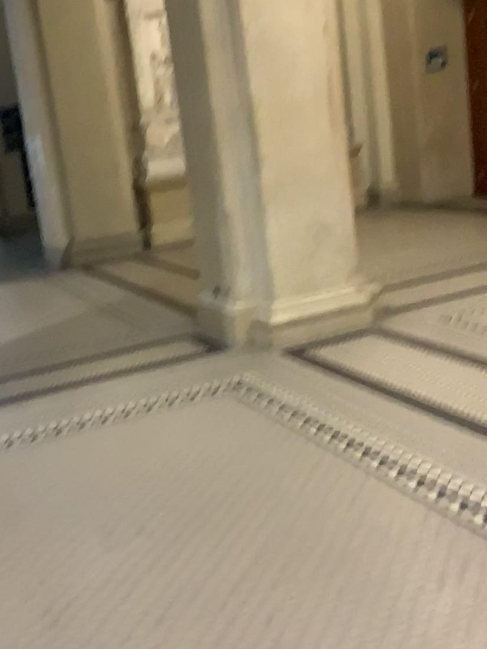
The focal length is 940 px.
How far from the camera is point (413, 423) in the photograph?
4291 millimetres

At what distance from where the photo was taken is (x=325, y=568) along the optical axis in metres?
3.07

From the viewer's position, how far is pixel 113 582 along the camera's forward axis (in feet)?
10.2

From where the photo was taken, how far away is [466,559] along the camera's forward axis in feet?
10.0

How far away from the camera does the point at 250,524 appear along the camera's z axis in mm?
3442

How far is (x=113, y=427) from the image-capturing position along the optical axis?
463 cm

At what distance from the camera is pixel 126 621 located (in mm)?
2867

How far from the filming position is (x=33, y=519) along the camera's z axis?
368 centimetres

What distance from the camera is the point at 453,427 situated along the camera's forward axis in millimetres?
4189
